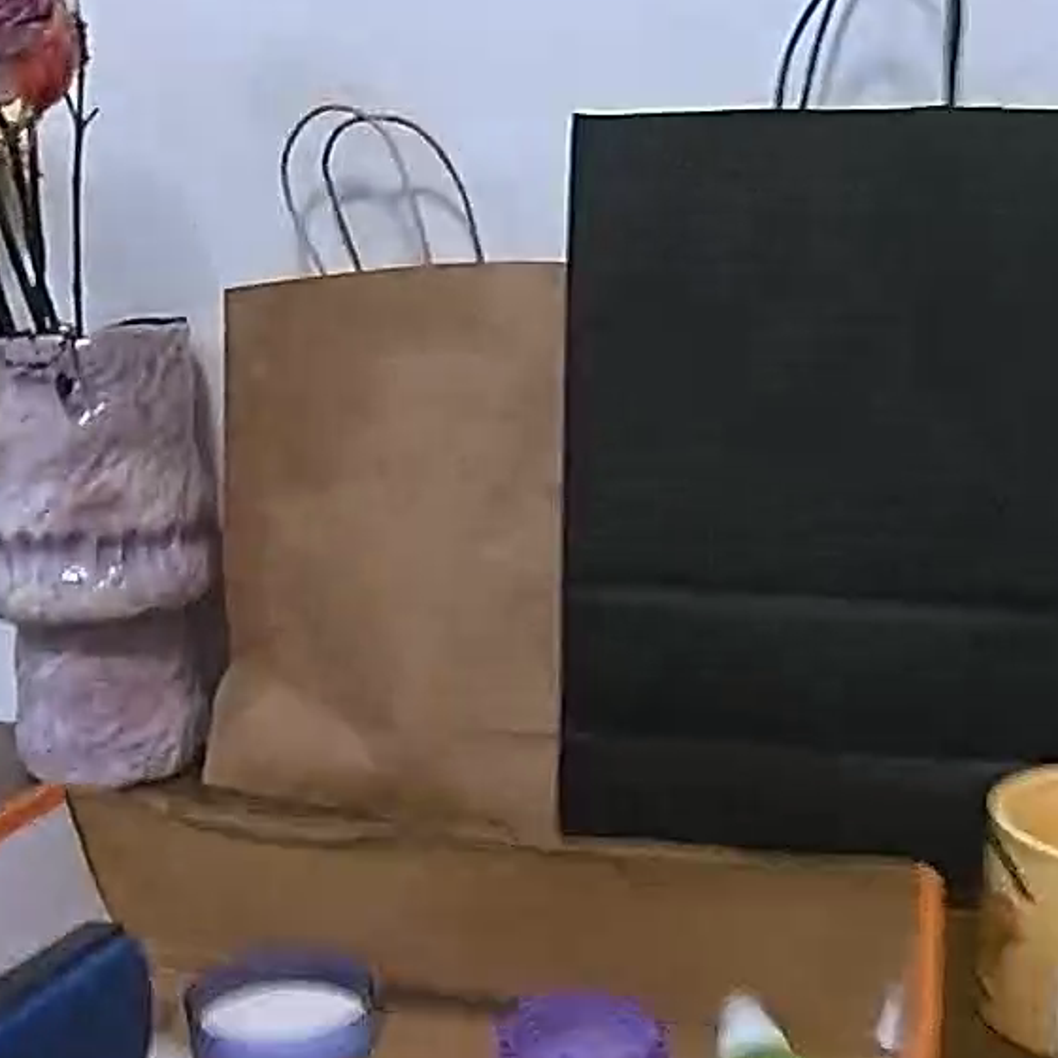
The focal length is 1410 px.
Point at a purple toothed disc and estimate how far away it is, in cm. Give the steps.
Position in the image: (583, 1049)
Opposite edges: (495, 1057), (672, 1057)
Apparent size = 672 - 495 = 177 px
Physical size ~ 5.5 cm
Distance = focal length * physical size / apparent size = 1410 * 5.5 / 177 = 43.8 cm
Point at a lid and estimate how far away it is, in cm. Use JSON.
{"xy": [285, 1015], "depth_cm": 44.5}
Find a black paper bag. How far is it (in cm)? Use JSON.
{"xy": [870, 474], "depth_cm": 54.7}
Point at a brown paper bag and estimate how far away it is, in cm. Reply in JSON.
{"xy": [395, 530], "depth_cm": 65.8}
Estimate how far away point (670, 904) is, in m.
0.456
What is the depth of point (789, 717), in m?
0.575
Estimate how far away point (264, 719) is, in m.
0.702
